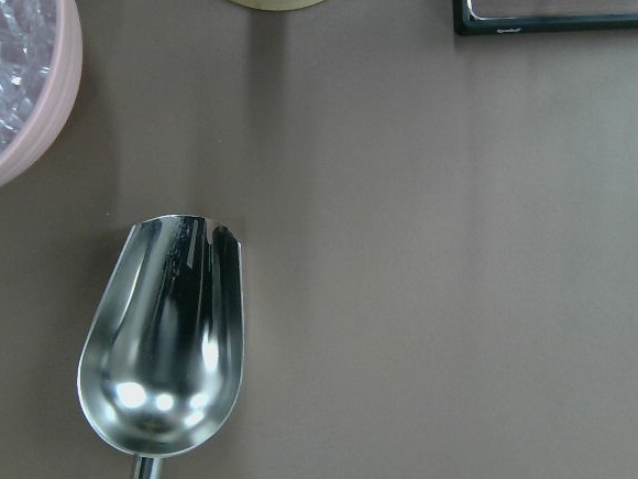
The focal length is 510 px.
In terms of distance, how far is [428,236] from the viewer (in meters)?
0.352

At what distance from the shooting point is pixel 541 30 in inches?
13.69

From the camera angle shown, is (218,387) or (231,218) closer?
(218,387)

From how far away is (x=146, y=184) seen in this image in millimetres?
345

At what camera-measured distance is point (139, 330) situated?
0.318 meters

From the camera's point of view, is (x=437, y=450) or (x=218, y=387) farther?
(x=437, y=450)

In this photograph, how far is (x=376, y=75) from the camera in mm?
350

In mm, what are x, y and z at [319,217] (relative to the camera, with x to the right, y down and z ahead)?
(0, -15, 350)

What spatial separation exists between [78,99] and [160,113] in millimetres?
55

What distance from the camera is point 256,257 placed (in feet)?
1.144

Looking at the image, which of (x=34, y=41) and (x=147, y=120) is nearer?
(x=34, y=41)

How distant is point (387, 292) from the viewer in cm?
35.2

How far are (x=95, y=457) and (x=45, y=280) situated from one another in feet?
0.412

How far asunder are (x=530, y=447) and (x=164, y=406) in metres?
0.253

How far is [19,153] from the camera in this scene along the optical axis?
0.831 ft

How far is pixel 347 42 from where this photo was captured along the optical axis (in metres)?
0.349

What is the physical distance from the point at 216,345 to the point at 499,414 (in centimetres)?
20.3

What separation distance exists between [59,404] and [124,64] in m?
0.234

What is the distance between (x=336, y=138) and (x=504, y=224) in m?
0.131

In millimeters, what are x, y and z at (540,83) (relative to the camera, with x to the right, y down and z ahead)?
(154, -108, 353)

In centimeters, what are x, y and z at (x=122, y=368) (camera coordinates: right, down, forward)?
(-12.2, 8.0, 31.4)
